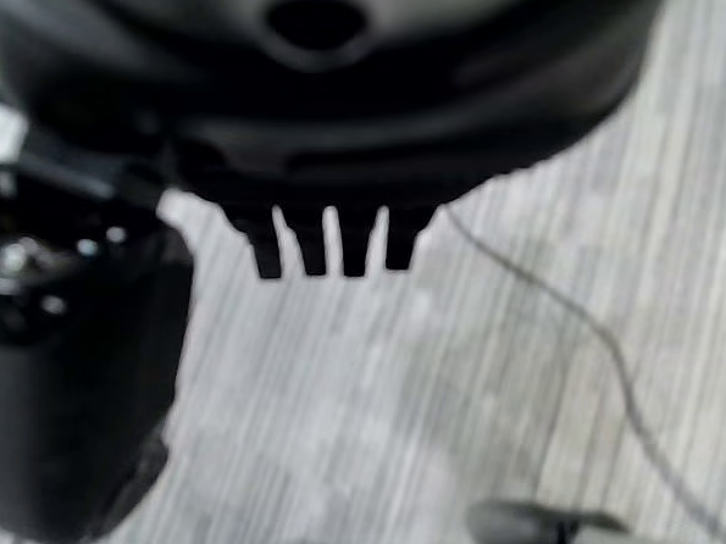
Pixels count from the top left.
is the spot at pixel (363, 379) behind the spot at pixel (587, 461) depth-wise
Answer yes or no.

Yes

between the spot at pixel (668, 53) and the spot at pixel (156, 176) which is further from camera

spot at pixel (668, 53)

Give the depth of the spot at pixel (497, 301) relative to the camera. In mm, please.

568

